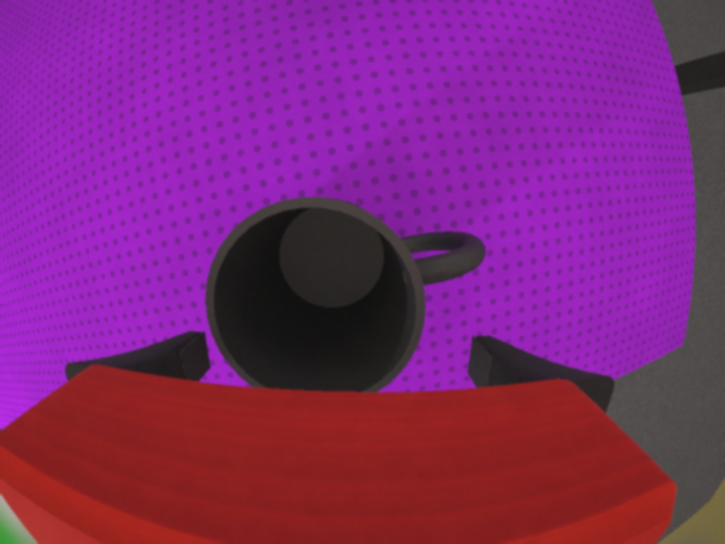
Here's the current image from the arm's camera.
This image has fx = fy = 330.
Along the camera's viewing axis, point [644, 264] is twenty-one centimetres out.
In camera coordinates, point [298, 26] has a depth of seventeen centimetres.
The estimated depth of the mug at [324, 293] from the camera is twenty centimetres.
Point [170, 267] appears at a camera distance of twenty centimetres.
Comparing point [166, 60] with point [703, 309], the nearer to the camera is point [166, 60].
